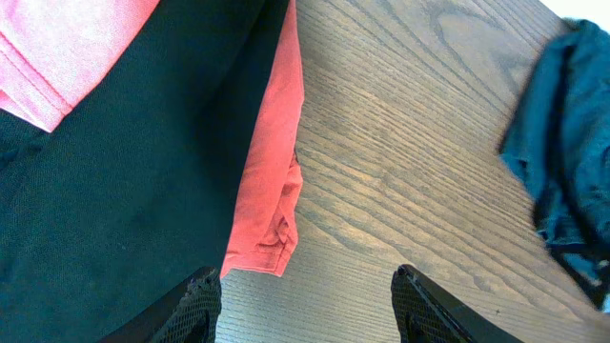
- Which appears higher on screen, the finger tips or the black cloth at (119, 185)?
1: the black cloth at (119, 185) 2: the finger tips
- 1
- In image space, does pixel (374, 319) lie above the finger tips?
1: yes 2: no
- 2
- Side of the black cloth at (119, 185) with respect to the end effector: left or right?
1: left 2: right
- 1
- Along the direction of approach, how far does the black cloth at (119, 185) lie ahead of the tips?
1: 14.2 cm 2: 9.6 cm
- 2
